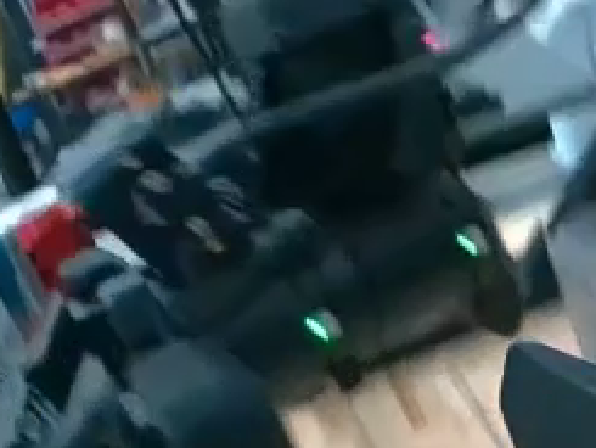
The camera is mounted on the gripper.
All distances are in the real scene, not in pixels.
Quick check: how far is pixel (147, 271) from pixel (570, 71)?
=> I get 88.6 cm.
Quick check: how far is pixel (256, 23) from pixel (460, 203)?
=> I get 9.2 cm.
Quick check: how far is pixel (366, 405) from pixel (378, 398)?
=> I get 1.1 cm.
How far into the scene is pixel (460, 203), counting from the camera?
=> 28.1 cm or so.
Quick one: pixel (553, 91) nearer the lens than pixel (366, 405)? (yes/no)
=> No.
Camera distance of pixel (378, 398)?
=> Depth: 65.5 cm.
